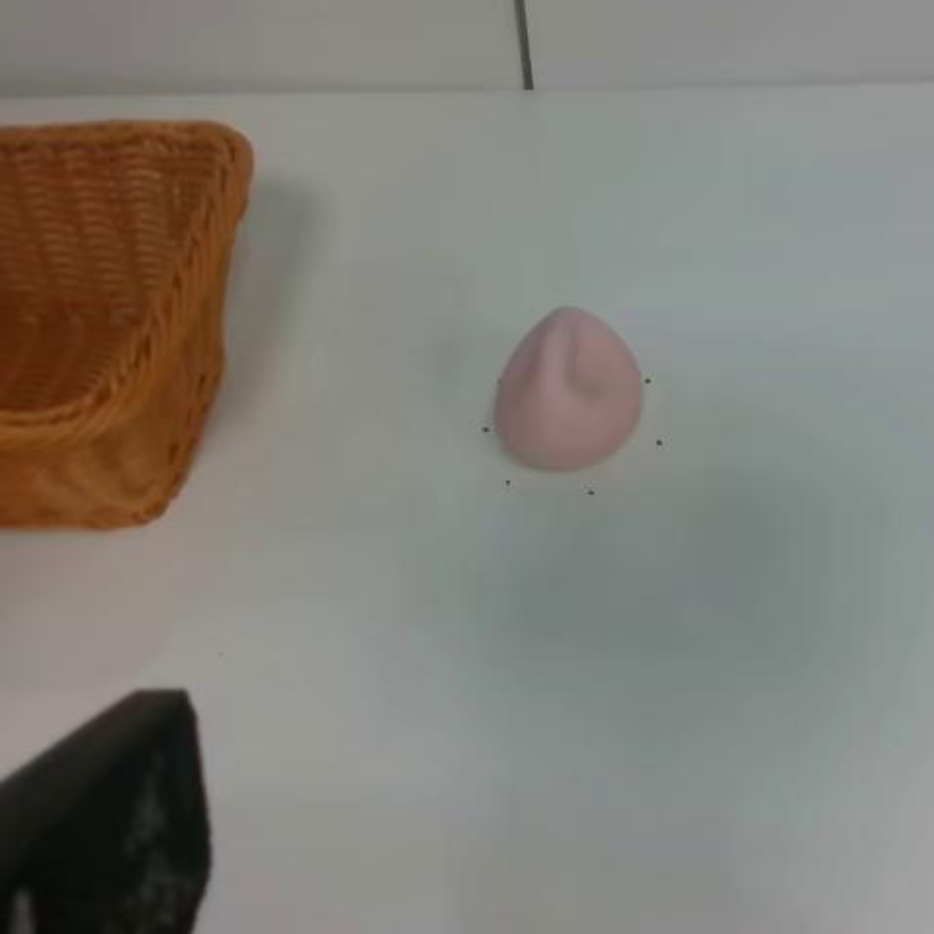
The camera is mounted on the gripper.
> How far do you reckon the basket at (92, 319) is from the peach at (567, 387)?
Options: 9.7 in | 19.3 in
9.7 in
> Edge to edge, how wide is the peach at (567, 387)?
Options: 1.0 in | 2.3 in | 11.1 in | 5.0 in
2.3 in
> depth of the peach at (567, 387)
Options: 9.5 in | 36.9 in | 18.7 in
18.7 in
